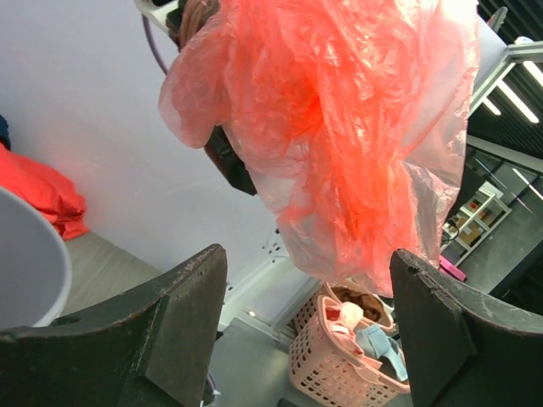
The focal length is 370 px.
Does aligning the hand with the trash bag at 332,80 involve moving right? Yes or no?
Yes.
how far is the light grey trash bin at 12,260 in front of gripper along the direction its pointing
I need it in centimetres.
Approx. 11.8 cm.
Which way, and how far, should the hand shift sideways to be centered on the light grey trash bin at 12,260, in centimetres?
Left: 31.3 cm.
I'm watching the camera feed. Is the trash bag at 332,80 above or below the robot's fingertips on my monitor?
Above.
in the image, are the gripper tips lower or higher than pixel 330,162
Lower.
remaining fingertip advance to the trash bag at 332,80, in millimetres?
Approx. 63 mm.
